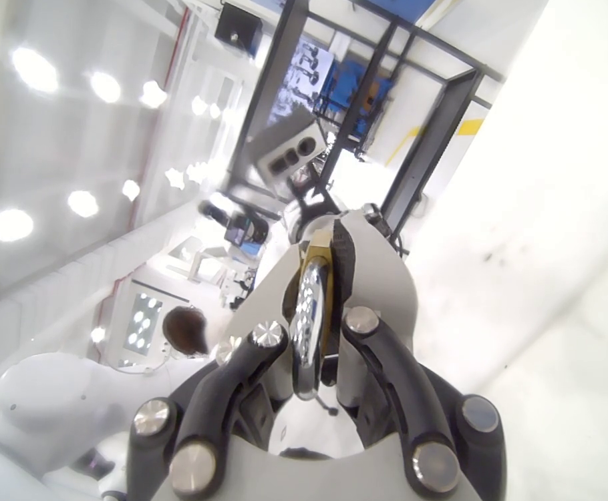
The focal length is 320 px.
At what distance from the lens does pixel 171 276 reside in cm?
582.8

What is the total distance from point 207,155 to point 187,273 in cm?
212.8

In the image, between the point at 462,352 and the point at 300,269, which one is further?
the point at 462,352

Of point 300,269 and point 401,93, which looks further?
point 401,93

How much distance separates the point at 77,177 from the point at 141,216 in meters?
1.363

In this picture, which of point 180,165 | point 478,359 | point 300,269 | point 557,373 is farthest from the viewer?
point 180,165

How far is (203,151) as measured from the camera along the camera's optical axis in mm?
5633

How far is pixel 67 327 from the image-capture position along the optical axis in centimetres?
467.8

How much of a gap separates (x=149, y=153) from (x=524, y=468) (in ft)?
18.663

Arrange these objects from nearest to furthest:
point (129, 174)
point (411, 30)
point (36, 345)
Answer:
point (411, 30) → point (36, 345) → point (129, 174)

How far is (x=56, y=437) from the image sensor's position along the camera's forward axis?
0.374 m

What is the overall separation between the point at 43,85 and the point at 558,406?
4.514 meters

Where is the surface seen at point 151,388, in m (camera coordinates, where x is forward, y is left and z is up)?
(0.473, 0.220, -0.199)

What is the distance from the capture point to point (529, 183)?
315 mm

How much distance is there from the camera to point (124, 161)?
4.726m

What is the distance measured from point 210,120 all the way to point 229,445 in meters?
6.032

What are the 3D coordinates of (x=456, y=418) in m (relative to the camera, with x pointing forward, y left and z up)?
(0.071, -0.035, -0.039)

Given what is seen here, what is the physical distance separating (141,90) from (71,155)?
1295 mm

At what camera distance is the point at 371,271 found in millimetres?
114

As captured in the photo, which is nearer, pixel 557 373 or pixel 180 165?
pixel 557 373

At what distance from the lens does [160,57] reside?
14.579 ft

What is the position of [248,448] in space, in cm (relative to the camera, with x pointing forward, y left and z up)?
(6.5, 1.1, -4.0)

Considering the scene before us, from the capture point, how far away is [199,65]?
4.752 metres
